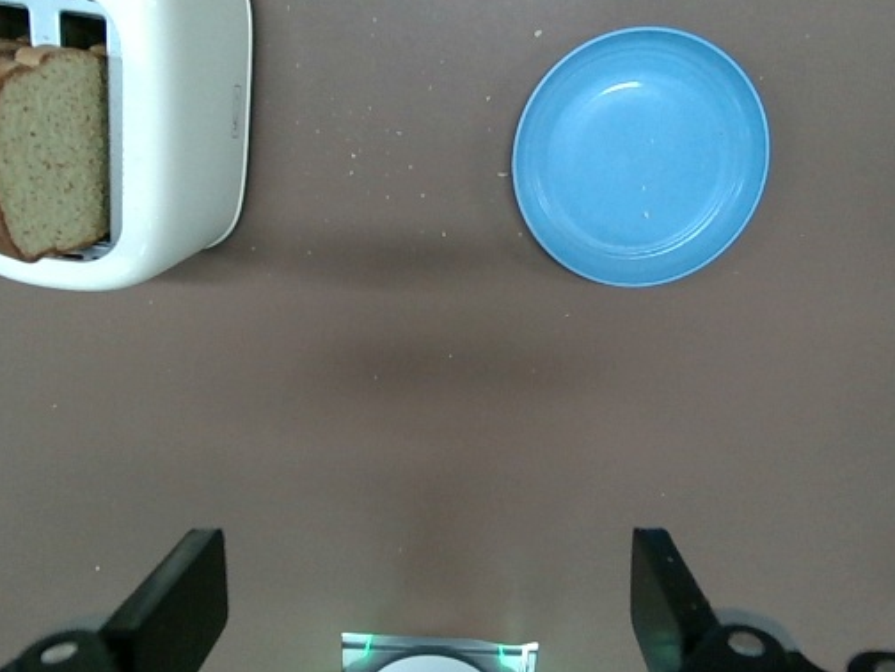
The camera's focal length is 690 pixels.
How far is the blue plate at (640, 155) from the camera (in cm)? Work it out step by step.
True size ≈ 19.8 cm
Edge pixels: (641, 29), (641, 285)
Size in pixels = 285 - 29 = 256 px
Distance = focal length · true size / size in pixels = 690 · 19.8 / 256 = 53.4 cm
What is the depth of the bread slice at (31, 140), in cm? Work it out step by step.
True size ≈ 10.7 cm
Edge pixels: (31, 48), (31, 260)
Size in pixels = 260 - 48 = 212 px
Distance = focal length · true size / size in pixels = 690 · 10.7 / 212 = 34.8 cm
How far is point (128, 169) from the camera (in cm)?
39.2
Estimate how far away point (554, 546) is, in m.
0.66
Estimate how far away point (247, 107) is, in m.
0.52
